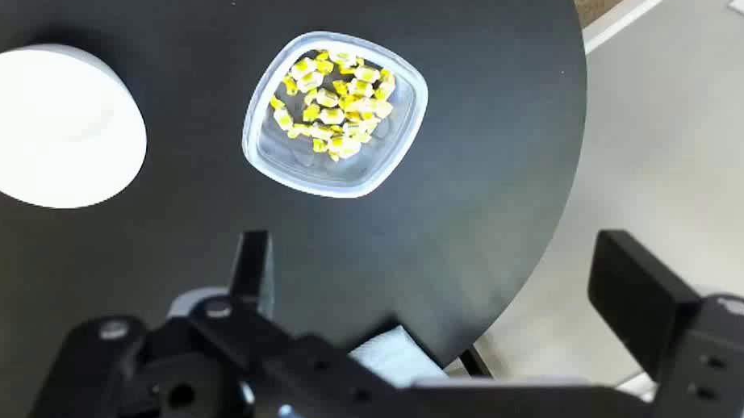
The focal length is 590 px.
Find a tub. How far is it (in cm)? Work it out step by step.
Position in the image: (300, 165)
Edge pixels: (297, 190), (371, 42)
Size in the image = sqrt((371 - 297)^2 + (190 - 42)^2) = 165 px
Real size: about 17.6 cm
Distance from the camera = focal length * real size / size in the image = 590 * 17.6 / 165 = 62.9 cm
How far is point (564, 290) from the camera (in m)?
1.19
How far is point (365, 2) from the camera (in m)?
0.57
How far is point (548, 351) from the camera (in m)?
1.14
